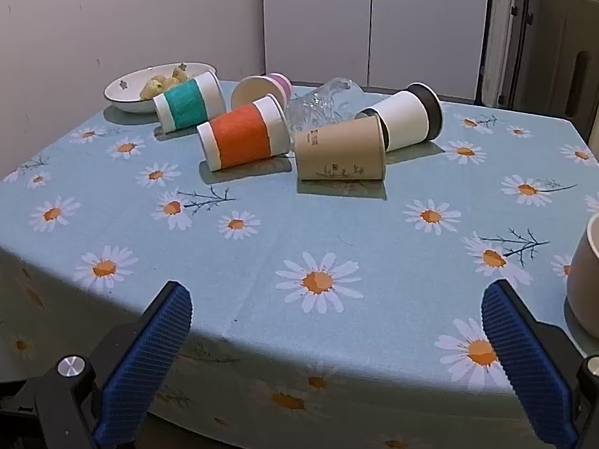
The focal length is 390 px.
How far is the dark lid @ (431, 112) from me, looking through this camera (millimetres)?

Close to 456 mm.

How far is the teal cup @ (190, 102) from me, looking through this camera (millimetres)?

Close to 499 mm.

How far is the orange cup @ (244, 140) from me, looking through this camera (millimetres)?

Close to 411 mm.

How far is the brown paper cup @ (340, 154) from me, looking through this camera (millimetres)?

Close to 383 mm.

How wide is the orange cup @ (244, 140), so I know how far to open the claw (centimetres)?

That'd be about 6.3 cm.

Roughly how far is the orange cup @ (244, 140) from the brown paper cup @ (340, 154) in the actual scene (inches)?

~4.2 in

